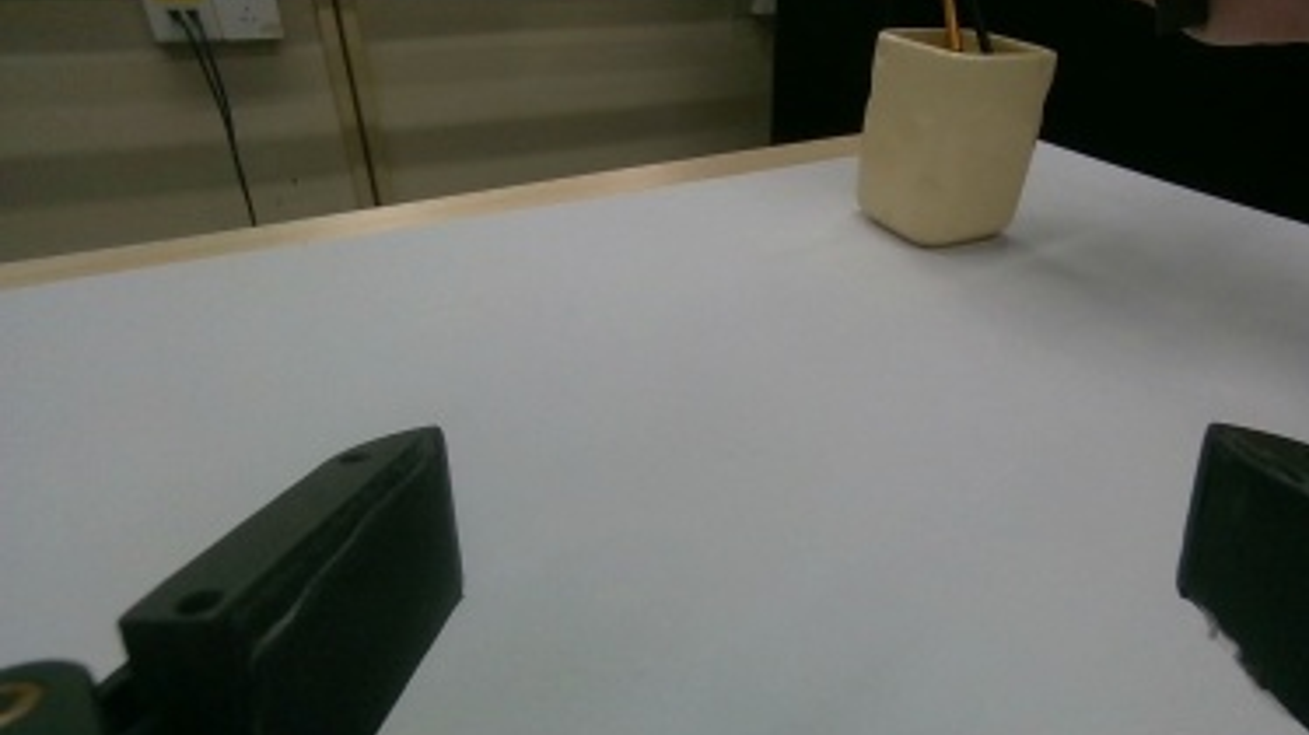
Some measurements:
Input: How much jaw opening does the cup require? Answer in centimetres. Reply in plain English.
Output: Roughly 9.6 centimetres.
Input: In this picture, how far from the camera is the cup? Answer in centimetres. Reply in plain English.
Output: Estimated at 40.9 centimetres.
